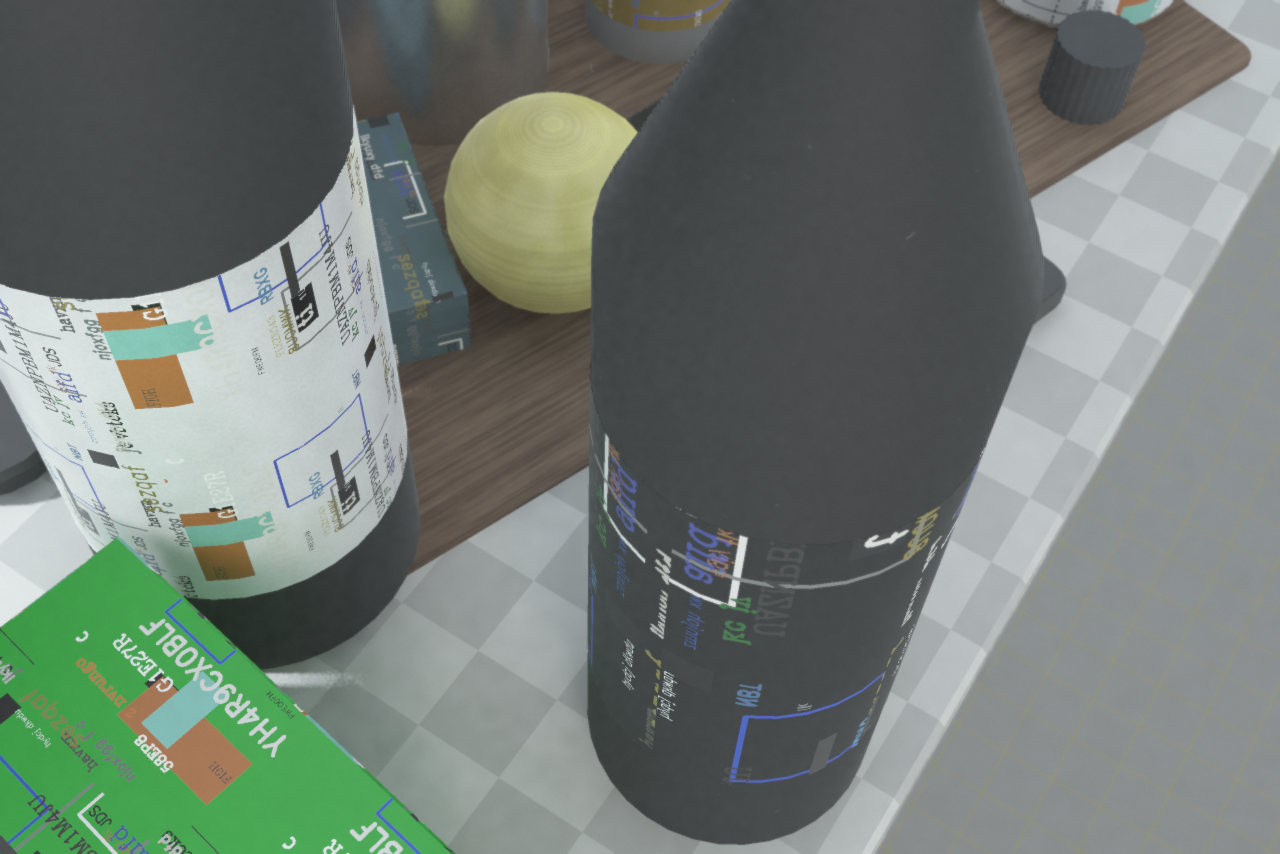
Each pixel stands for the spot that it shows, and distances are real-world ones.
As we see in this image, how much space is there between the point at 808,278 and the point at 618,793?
0.210 meters

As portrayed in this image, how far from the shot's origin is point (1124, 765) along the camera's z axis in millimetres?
1079

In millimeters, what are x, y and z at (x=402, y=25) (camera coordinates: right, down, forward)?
(-75, -127, 478)

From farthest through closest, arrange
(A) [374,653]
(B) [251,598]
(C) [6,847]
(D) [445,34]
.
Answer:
(D) [445,34] > (A) [374,653] > (B) [251,598] > (C) [6,847]

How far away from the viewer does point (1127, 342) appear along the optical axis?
1.581 ft

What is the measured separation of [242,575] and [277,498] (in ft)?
0.101

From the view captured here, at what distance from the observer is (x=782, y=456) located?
239 mm

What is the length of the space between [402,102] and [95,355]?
0.235 metres

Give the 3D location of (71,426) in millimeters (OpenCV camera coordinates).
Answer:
(-119, 0, 316)

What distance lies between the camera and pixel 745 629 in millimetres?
288

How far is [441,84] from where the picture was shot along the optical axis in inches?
19.60

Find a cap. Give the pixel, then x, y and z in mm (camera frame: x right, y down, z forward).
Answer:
(1091, 67), at (155, -123, 516)

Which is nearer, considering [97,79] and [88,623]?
[97,79]

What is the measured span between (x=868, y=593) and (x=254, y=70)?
0.472 feet

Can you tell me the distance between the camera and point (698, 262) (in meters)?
0.225

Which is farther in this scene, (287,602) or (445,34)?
(445,34)

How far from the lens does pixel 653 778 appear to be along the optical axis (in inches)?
14.34

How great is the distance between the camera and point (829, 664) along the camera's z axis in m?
0.302
